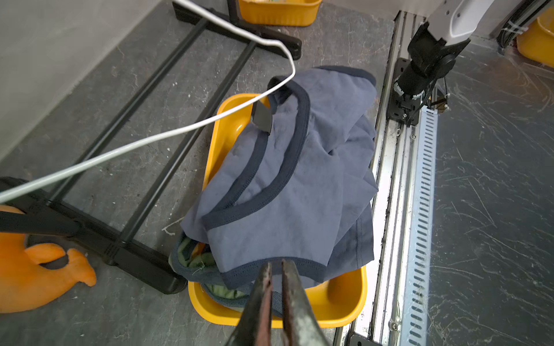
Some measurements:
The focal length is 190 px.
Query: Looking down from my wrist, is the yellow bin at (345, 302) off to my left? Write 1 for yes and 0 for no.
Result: 0
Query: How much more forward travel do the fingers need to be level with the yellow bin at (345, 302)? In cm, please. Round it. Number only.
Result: 10
